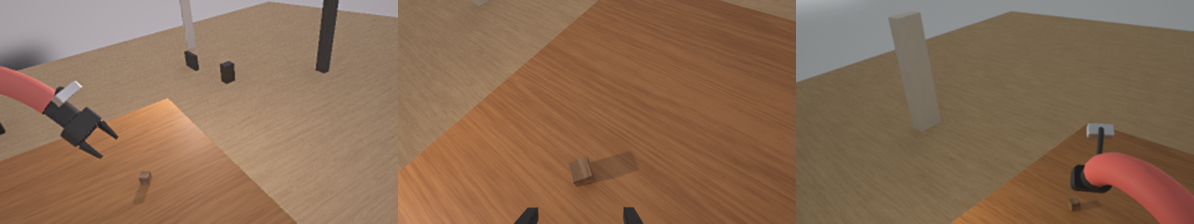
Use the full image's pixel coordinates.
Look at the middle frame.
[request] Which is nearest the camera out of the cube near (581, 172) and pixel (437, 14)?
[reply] The cube near (581, 172)
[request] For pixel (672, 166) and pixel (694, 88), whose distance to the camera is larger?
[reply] Pixel (694, 88)
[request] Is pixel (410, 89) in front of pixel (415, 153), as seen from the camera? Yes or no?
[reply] No
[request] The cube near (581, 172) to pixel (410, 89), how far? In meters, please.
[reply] Roughly 1.84 metres
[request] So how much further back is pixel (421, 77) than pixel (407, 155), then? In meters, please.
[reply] Roughly 0.33 metres
